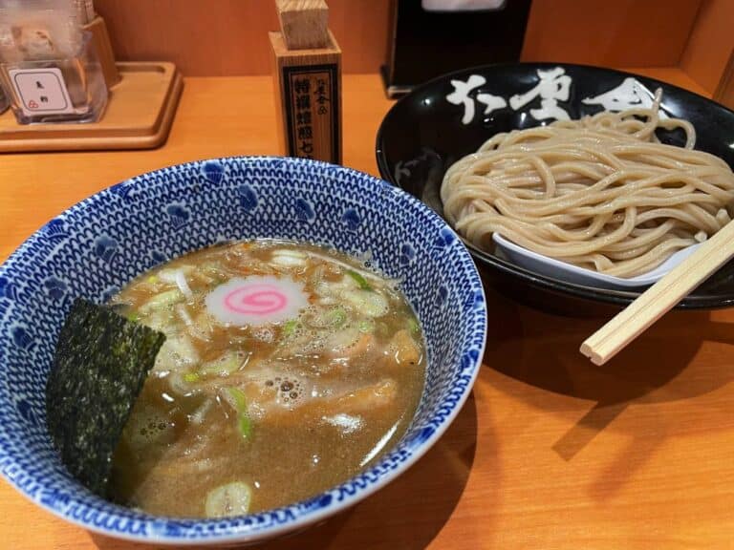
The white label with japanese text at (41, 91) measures 3.5 cm across.
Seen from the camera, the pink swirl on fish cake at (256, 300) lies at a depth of 34.5 cm.
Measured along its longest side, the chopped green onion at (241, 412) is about 2.0 cm.
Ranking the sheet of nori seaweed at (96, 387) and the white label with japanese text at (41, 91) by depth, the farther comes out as the white label with japanese text.
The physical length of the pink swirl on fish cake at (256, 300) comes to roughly 4.5 cm.
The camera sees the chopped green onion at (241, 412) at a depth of 29.5 cm.
